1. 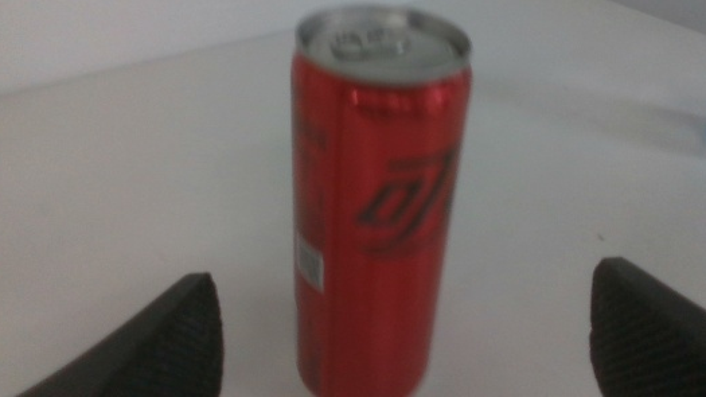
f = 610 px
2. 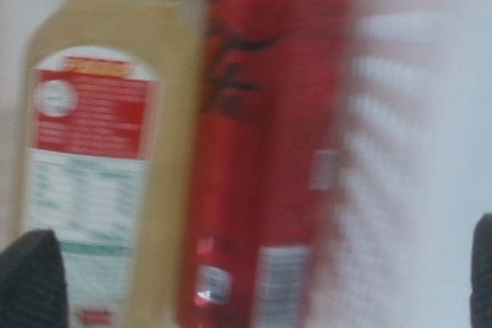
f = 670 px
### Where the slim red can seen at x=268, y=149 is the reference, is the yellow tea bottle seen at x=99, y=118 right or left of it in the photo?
Left

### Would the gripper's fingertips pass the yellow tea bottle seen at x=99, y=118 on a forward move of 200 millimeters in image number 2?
Yep

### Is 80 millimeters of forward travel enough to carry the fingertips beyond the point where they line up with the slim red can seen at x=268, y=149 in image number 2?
Nope

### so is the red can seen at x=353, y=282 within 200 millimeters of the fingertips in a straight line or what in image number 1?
Yep

